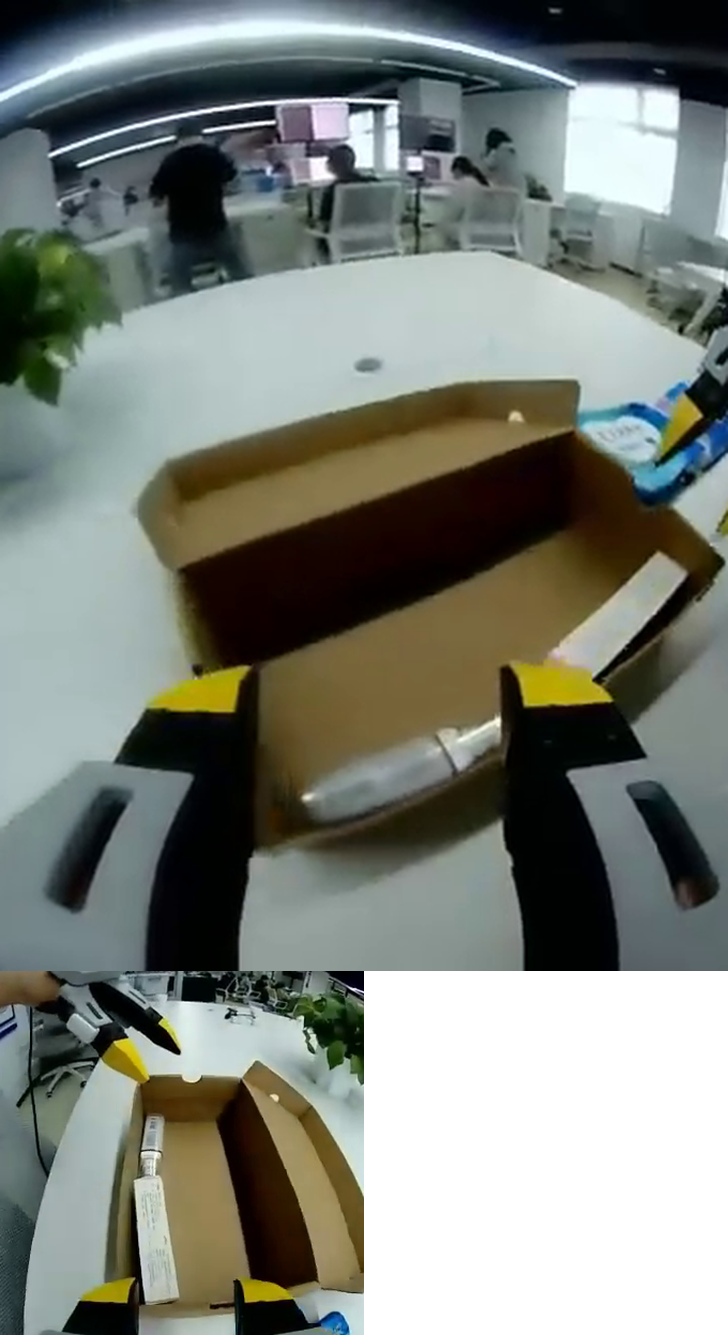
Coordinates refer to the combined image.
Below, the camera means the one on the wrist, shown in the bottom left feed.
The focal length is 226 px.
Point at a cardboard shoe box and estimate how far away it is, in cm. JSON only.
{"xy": [206, 1203], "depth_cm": 27.9}
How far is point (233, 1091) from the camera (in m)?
0.320
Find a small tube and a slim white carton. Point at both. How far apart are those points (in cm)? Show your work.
Small tube: pixel (151, 1133), depth ≈ 30.6 cm
Slim white carton: pixel (154, 1238), depth ≈ 18.4 cm
Difference across the image ≈ 11.7 cm
Depth difference = 30.6 - 18.4 = 12.2 cm
Total distance = sqrt(difference across the image^2 + depth difference^2) = sqrt(11.7^2 + 12.2^2) = 16.9 cm
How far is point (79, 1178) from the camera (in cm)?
29.2
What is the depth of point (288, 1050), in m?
0.684
